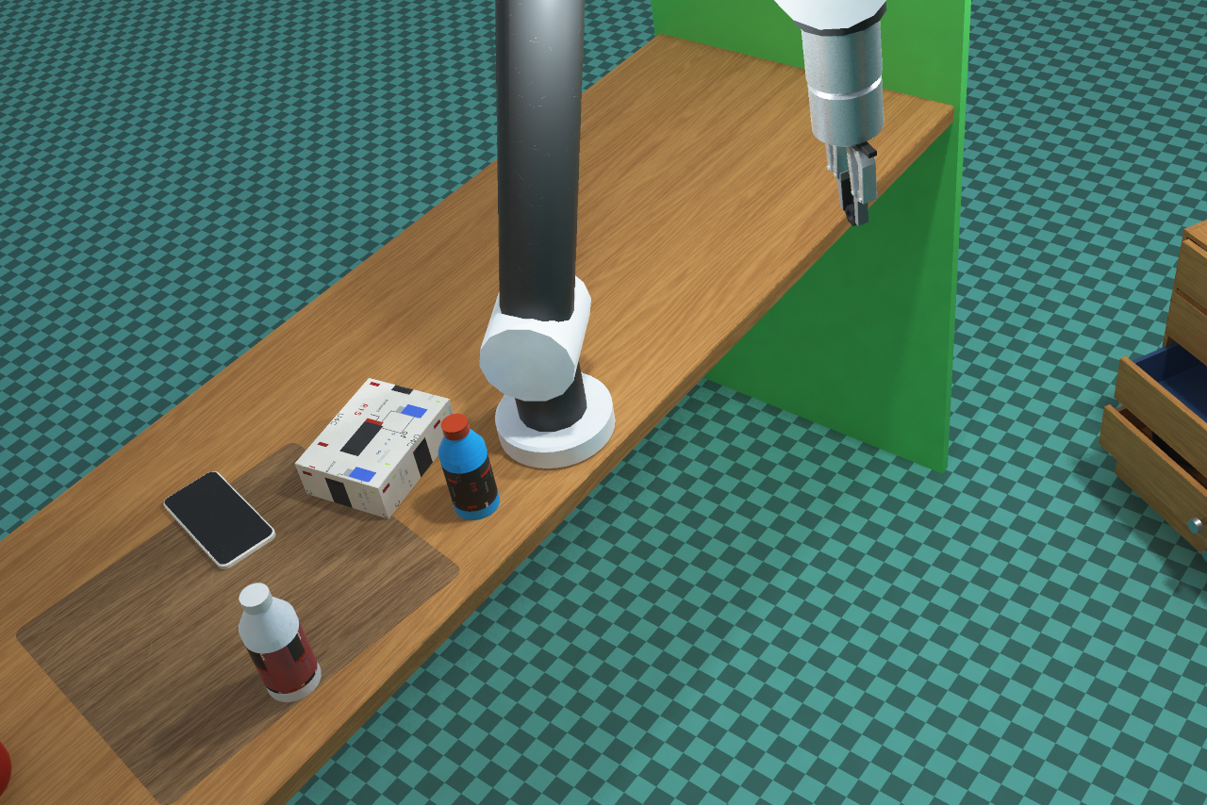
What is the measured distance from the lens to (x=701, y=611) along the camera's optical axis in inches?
96.78

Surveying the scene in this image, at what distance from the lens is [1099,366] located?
278.1 centimetres

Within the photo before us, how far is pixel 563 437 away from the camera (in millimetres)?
1618

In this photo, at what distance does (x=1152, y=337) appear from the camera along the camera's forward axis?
111.05 inches

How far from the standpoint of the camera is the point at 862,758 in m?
2.198

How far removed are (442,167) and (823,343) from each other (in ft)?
4.753

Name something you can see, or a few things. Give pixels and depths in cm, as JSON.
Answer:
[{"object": "box", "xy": [375, 448], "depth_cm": 162.0}, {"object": "phone", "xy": [219, 519], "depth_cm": 163.1}]

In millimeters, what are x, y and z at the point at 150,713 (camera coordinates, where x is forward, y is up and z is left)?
(1444, -326, 476)

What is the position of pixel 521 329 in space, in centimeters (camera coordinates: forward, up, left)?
(149.9, 8.0, 8.9)

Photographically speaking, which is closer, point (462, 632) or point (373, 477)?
point (373, 477)

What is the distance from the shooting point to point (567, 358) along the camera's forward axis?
59.79 inches

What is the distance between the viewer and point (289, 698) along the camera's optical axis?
4.681ft

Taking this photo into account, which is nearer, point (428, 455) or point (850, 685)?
point (428, 455)

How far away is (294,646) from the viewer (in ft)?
4.556

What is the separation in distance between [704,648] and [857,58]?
1.374m

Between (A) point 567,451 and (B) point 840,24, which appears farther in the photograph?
(A) point 567,451

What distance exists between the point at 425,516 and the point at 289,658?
0.890ft

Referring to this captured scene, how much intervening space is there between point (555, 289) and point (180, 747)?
0.614 metres
